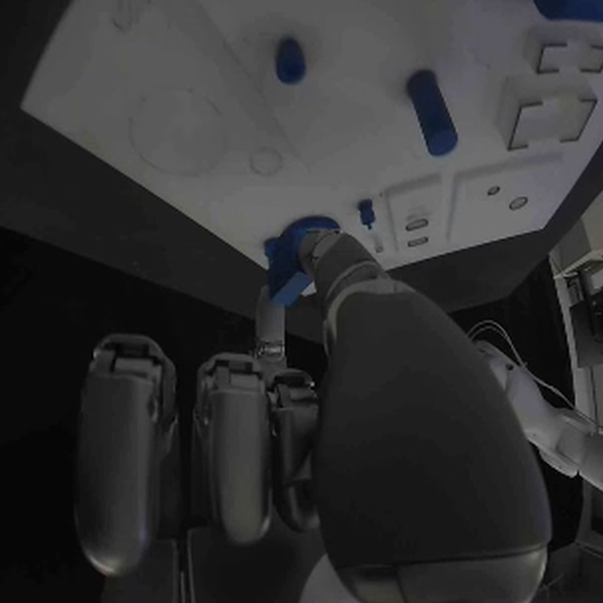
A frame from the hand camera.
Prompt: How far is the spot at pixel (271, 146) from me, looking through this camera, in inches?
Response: 6.9 inches

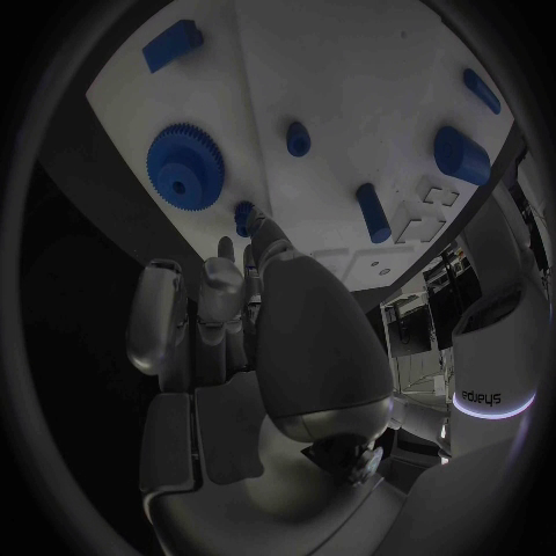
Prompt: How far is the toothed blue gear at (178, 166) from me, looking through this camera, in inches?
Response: 3.2 inches

